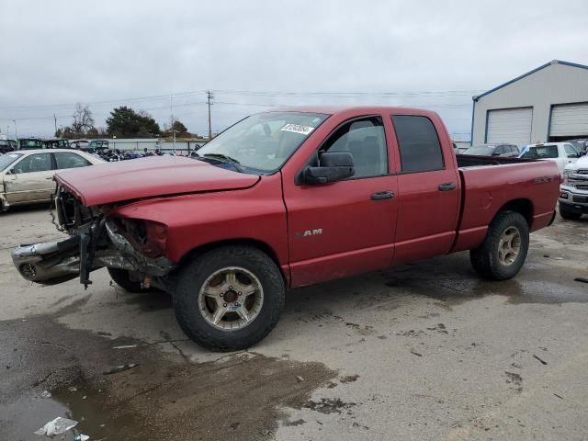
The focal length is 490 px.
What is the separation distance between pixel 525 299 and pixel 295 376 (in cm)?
295

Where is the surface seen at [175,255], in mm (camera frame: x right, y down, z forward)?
(-841, 250, 3465)

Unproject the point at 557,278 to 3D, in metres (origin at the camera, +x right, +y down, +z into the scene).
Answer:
(3.20, 0.71, 5.95)

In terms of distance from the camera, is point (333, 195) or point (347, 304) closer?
point (333, 195)

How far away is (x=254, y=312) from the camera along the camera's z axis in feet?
12.7

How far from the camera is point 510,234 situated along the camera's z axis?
5750mm

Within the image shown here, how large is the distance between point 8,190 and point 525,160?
10750 mm

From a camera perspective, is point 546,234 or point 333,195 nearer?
point 333,195

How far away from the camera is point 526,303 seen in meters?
5.06

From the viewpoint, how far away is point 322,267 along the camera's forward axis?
4.19 meters

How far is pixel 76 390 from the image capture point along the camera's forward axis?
132 inches

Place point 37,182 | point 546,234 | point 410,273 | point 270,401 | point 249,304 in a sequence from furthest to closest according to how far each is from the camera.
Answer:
point 37,182
point 546,234
point 410,273
point 249,304
point 270,401

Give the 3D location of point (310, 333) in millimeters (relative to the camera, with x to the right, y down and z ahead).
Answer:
(149, 988, 4301)

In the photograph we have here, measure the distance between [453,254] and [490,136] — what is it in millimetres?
30939

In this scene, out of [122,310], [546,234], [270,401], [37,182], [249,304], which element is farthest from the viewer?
[37,182]

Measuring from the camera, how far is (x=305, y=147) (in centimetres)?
408

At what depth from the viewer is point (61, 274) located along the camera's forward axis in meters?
3.95

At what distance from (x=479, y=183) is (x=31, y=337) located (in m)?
4.56

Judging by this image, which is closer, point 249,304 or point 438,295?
point 249,304

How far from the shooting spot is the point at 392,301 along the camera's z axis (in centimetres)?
509

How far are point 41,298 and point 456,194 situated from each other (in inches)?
177

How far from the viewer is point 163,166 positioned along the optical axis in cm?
412

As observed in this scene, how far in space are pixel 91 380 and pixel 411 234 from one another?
3028 millimetres
